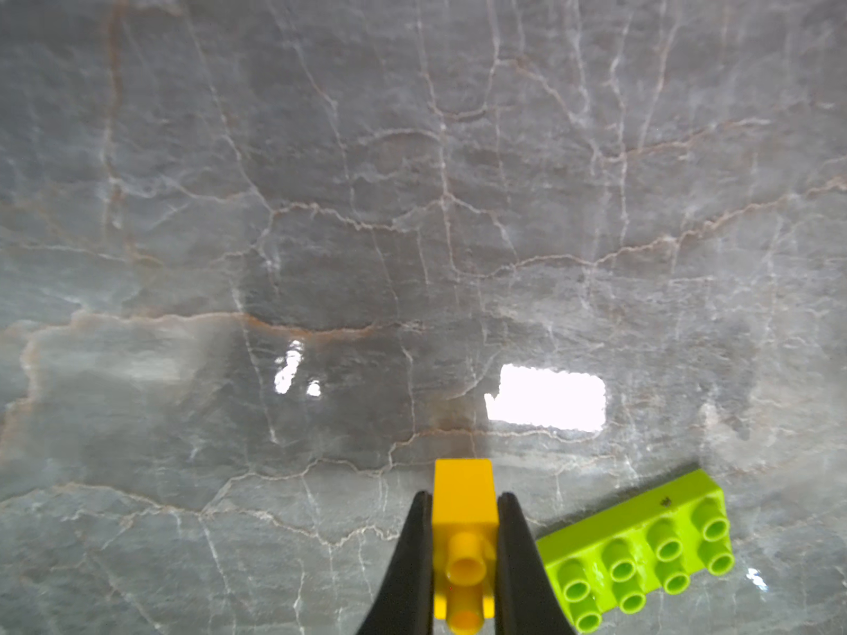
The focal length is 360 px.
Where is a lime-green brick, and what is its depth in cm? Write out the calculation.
Pixel: (639, 547)
Edge pixels: (621, 503), (658, 588)
Size in the image = sqrt((658 - 621)**2 + (588 - 503)**2) = 93 px
Real size ~ 3.2 cm
Distance from the camera = focal length * real size / size in the image = 360 * 3.2 / 93 = 12.4 cm
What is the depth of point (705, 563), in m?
0.119
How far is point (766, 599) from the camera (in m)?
0.151
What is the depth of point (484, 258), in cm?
9.1
